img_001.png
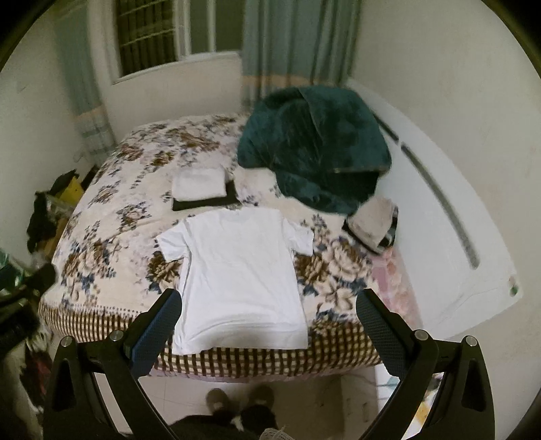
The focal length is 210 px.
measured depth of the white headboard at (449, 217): 74.0 centimeters.
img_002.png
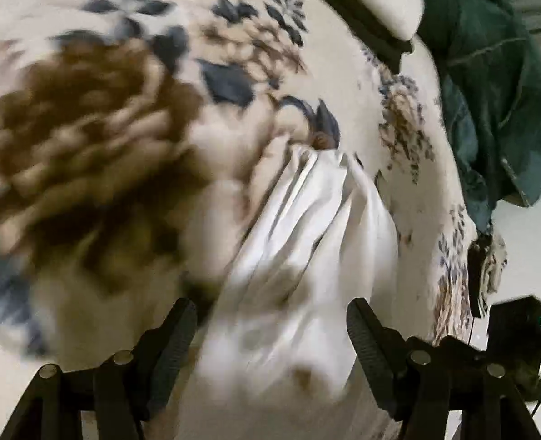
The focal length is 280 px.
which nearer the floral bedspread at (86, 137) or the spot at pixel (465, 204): The floral bedspread at (86, 137).
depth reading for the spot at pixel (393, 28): 29.2 centimeters.
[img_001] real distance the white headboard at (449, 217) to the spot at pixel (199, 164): 154.2 centimeters.
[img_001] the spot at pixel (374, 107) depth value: 131.9 centimeters.
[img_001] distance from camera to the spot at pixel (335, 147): 117.6 centimeters.
